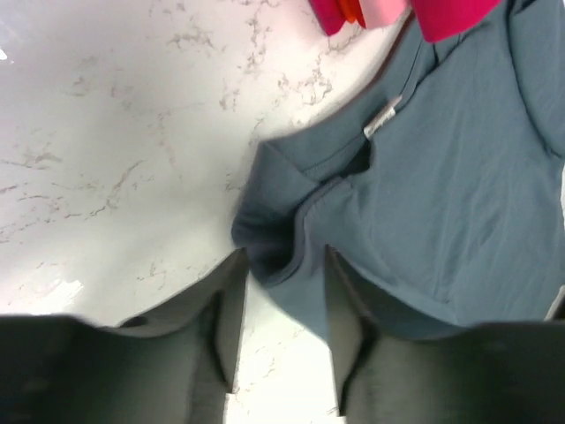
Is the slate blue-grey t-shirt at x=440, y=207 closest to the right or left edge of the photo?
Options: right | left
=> right
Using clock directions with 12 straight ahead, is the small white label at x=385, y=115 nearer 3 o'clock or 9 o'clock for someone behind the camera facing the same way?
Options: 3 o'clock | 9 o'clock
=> 3 o'clock
